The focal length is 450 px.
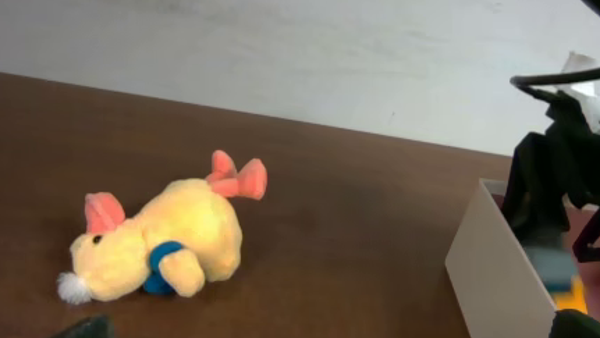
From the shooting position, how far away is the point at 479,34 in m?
0.56

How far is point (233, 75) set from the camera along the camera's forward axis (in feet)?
1.96

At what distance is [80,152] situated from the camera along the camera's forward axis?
0.47 metres

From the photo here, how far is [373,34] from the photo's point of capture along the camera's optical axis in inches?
22.33

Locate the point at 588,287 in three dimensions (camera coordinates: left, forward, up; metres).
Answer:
(-0.270, 0.397, -0.111)

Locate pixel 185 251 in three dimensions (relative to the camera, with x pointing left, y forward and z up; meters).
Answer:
(0.074, 0.303, -0.054)

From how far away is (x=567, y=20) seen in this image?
1.813ft

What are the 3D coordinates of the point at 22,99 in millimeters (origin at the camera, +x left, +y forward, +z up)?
(315, 543, 79)

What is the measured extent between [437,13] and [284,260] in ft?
1.23

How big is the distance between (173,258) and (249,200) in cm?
14.8

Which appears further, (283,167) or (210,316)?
(283,167)

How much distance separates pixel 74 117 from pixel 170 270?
0.31 metres

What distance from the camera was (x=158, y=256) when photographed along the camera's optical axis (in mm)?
301

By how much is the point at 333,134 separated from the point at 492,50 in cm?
23.5

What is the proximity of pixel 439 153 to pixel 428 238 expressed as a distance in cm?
21.3

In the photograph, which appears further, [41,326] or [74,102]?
[74,102]

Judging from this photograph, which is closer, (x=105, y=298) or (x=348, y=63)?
(x=105, y=298)

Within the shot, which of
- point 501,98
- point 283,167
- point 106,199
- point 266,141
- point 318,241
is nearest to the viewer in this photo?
point 106,199

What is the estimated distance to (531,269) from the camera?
269mm

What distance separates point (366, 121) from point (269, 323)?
1.230 feet

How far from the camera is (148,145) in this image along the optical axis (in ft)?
1.64

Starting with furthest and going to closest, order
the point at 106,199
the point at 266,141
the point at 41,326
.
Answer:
the point at 266,141, the point at 106,199, the point at 41,326

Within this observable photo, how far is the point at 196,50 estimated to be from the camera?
582 millimetres
